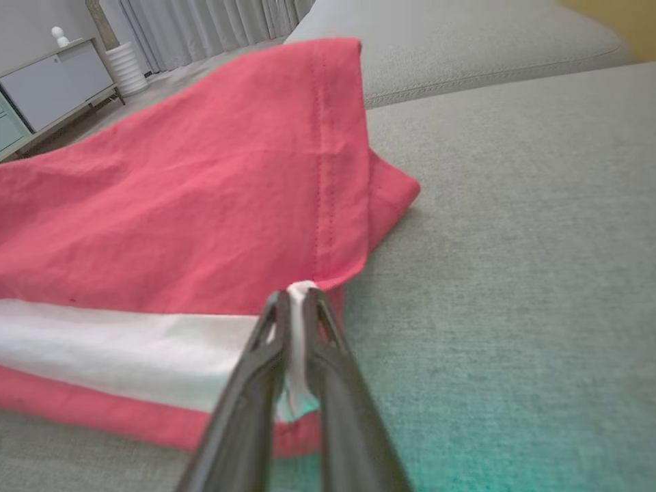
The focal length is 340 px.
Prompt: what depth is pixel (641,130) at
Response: 19.3 centimetres

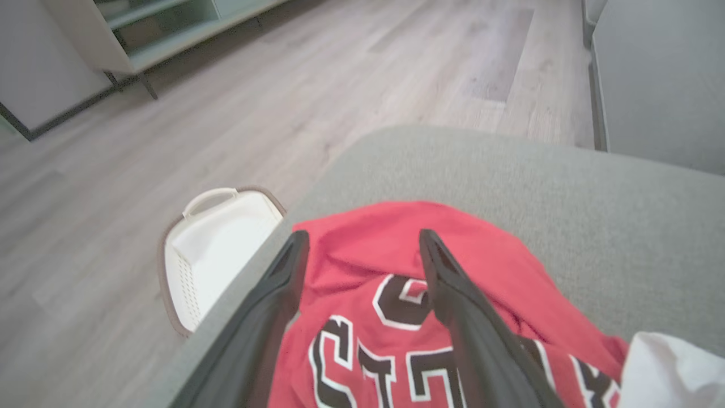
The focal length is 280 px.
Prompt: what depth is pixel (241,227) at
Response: 61.1 centimetres

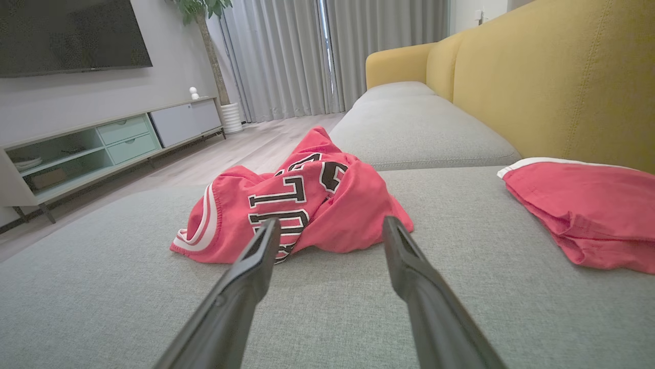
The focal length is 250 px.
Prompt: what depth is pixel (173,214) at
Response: 41.5 centimetres

